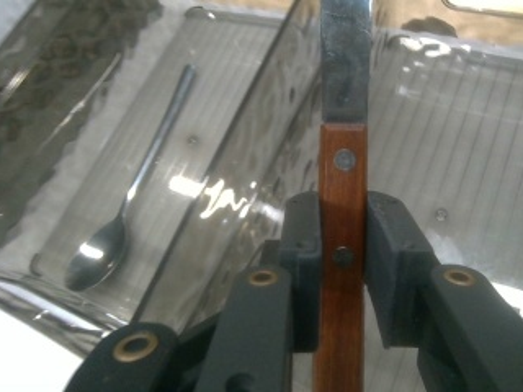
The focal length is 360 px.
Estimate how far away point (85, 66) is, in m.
0.268
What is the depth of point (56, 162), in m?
0.264
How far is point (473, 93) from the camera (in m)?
0.235
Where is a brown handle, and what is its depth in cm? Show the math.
Location: (342, 203)
Endpoints: (319, 195), (367, 196)
Apparent size = sqrt((367 - 319)^2 + (196 - 195)^2) = 48 px
Physical size ≈ 1.1 cm
Distance = focal length * physical size / apparent size = 360 * 1.1 / 48 = 8.3 cm
